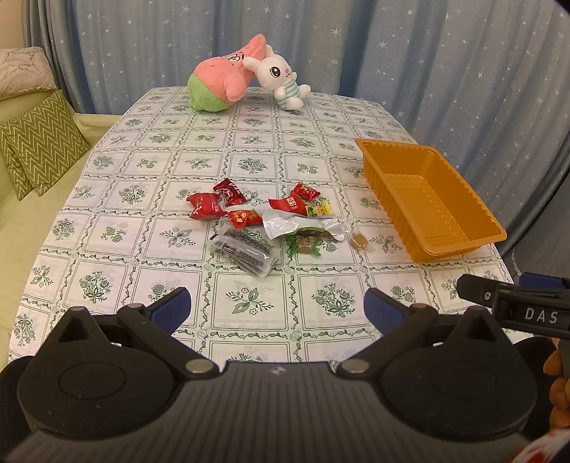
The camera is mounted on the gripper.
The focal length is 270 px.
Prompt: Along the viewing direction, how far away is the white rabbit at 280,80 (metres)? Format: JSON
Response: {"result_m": 0.591}

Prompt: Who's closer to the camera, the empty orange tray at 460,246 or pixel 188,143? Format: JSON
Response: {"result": "empty orange tray at 460,246"}

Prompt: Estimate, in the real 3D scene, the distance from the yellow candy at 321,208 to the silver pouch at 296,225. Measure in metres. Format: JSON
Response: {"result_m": 0.064}

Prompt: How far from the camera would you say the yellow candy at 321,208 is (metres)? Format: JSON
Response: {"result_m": 0.393}

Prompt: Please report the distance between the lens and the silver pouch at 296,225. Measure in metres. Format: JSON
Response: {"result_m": 0.350}

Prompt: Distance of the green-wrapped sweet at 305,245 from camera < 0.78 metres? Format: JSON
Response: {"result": true}

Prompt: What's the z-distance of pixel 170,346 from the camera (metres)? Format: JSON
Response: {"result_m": 0.067}

